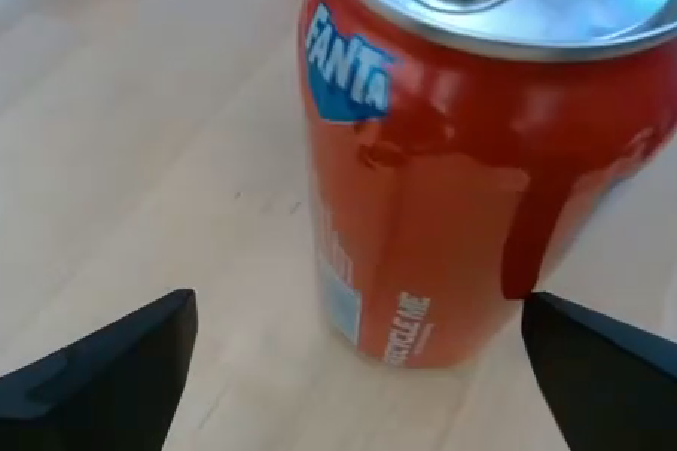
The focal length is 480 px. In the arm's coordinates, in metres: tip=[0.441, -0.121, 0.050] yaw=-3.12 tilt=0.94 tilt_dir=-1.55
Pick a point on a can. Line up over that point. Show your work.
Can: pixel (502, 66)
Spot straight below the gripper: (342, 379)
Offset right in the image ≈ 0.017 m
Offset up in the image ≈ 0.008 m
Image right, in the arm's axes = (cos(yaw), sin(yaw)) = (cos(-3.12), sin(-3.12)) = (-1.000, -0.022)
Image up, in the arm's axes = (-sin(yaw), cos(yaw)) = (0.022, -1.000)
Move = offset right × image right + offset up × image up = 0.017 × (-1.000, -0.022) + 0.008 × (0.022, -1.000) = (-0.017, -0.008) m
Target = tip + move = (0.441, -0.121) + (-0.017, -0.008) = (0.424, -0.129) m
Length of the move = √((-0.017)² + (-0.008)²) = 0.019 m
Already lined up (within 0.02 m)? 0.019 < 0.02, so yes
